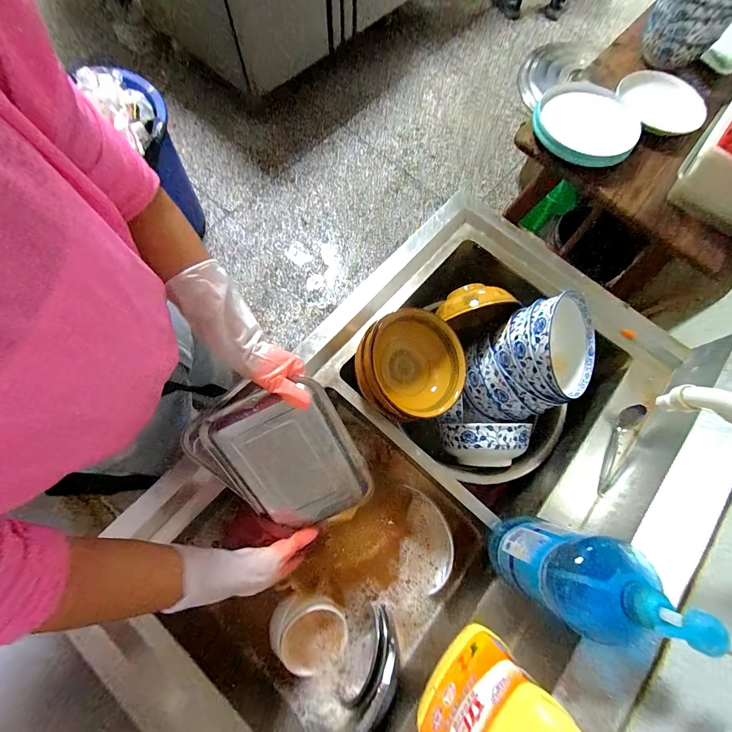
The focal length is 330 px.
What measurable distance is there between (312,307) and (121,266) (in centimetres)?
141.3

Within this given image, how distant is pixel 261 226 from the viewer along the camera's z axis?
5.961 ft

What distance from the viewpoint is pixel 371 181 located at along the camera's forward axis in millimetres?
2002

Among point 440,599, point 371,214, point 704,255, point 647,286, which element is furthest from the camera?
point 371,214

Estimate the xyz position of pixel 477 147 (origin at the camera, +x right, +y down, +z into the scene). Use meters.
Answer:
(0.722, -1.418, 2.141)

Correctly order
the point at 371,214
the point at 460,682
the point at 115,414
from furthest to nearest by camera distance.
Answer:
the point at 371,214 → the point at 460,682 → the point at 115,414

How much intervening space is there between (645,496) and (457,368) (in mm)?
360

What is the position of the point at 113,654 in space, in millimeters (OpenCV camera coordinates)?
(-353, 404, 462)

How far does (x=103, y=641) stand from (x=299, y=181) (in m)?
2.071

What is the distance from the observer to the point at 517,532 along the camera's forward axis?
0.487 metres

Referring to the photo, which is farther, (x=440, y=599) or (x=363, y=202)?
(x=363, y=202)

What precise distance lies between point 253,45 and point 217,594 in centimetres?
234.0

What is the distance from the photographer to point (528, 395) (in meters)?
0.627

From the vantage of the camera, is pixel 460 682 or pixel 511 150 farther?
pixel 511 150

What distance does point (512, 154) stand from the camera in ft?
7.081

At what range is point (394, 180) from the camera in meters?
2.029

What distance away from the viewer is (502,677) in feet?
1.219

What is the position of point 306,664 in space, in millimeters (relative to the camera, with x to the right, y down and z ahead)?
(-105, 527, 583)

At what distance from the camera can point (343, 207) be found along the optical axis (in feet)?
6.270

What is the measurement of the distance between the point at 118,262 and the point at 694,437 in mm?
776

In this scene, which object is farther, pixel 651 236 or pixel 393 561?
pixel 651 236

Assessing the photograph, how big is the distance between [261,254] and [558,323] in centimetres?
152.5

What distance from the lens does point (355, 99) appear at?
2213mm
